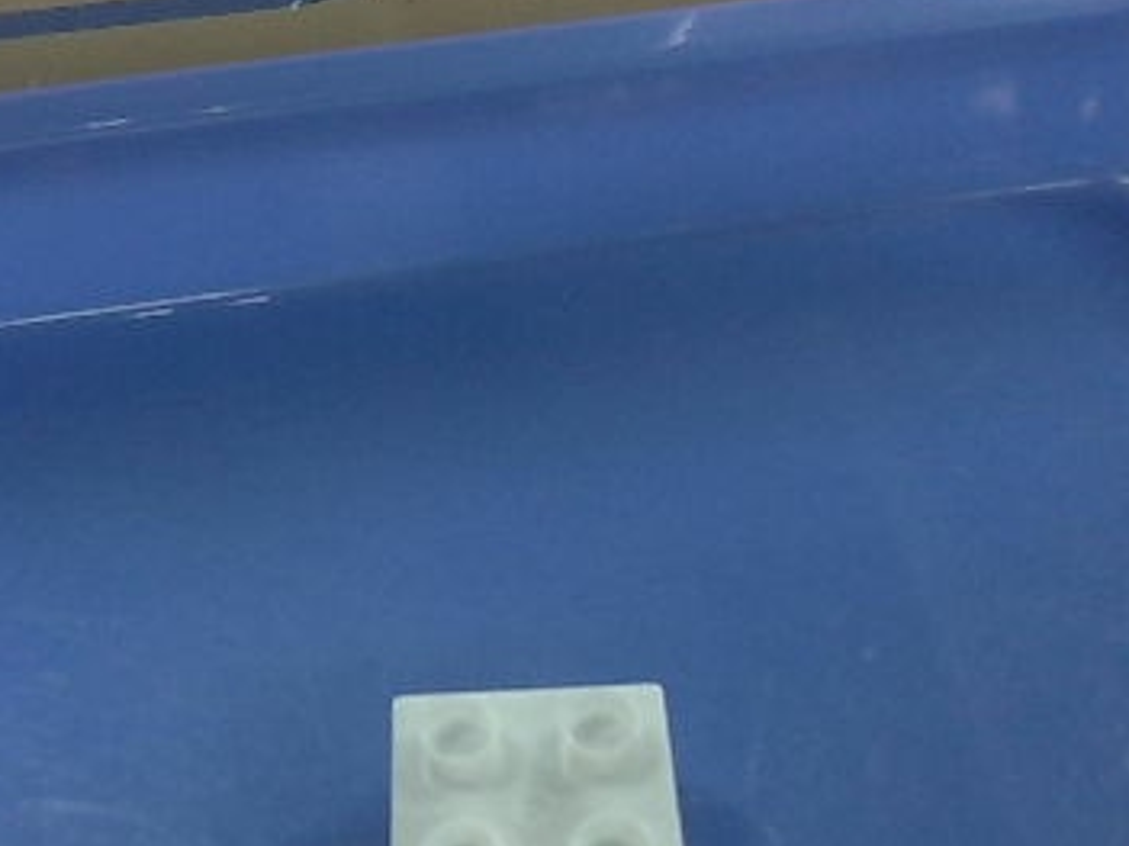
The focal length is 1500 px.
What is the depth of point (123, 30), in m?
0.315
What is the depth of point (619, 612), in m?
0.211
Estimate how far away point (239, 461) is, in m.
0.234
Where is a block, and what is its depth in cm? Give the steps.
Location: (538, 841)
Endpoints: (394, 822), (676, 814)
Size in the image = √((676 - 394)² + (822 - 814)²) = 282 px
Actual size ≈ 3.2 cm
Depth = focal length × actual size / size in the image = 1500 × 3.2 / 282 = 17.0 cm
